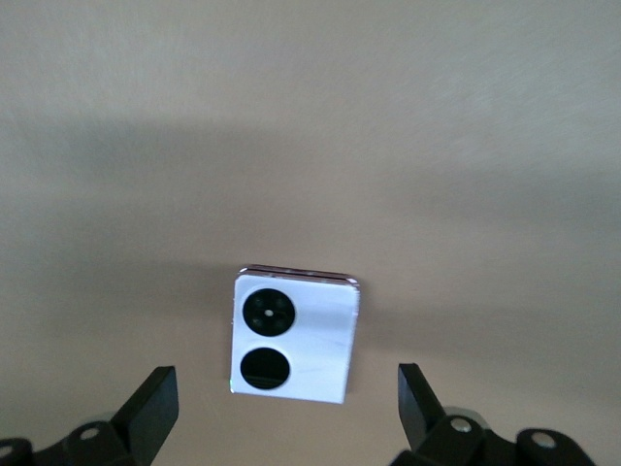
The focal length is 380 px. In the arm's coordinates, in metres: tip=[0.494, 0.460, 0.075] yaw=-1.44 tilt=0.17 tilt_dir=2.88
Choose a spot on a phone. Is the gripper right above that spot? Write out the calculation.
Phone: pixel (294, 335)
Spot straight below the gripper: (299, 311)
Gap right in the image: about -0.003 m
Gap up in the image: about -0.016 m
Image right, in the arm's axes = (cos(yaw), sin(yaw)) = (cos(-1.44), sin(-1.44)) = (0.130, -0.991)
Image up, in the arm's axes = (-sin(yaw), cos(yaw)) = (0.991, 0.130)
Move = gap right * image right + gap up * image up = -0.003 * (0.130, -0.991) + (-0.016) * (0.991, 0.130) = (-0.016, 0.001) m
New position = tip + move = (0.494, 0.460) + (-0.016, 0.001) = (0.478, 0.461) m
Distance to move = sqrt((-0.016)^2 + 0.001^2) = 0.016 m
Lined up (within 0.02 m)? 0.016 < 0.02, so yes
